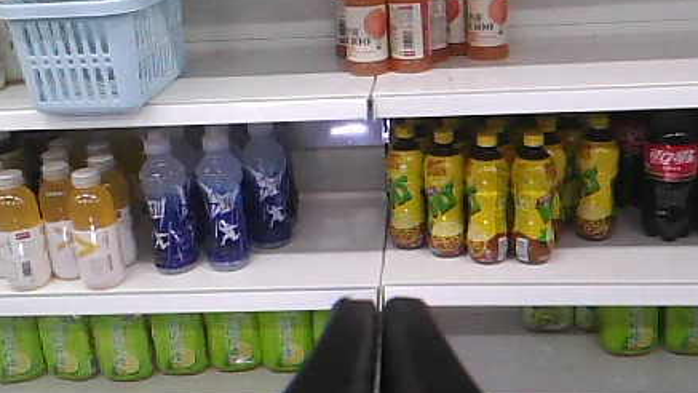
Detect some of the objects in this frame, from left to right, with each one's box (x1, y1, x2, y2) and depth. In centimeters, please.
green can: [38, 316, 99, 380], 140.1 cm
green can: [93, 315, 155, 382], 138.8 cm
blue bottle: [139, 131, 198, 275], 121.6 cm
green package: [150, 315, 209, 375], 139.4 cm
blue bottle: [196, 126, 251, 272], 121.3 cm
green can: [204, 313, 262, 372], 139.8 cm
green can: [259, 312, 313, 372], 138.5 cm
green can: [599, 307, 658, 356], 138.2 cm
cola bottle: [642, 110, 698, 241], 120.8 cm

